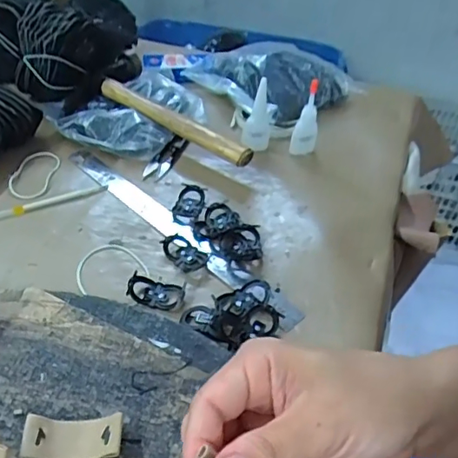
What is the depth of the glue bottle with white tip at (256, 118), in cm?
60.1
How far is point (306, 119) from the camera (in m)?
0.589
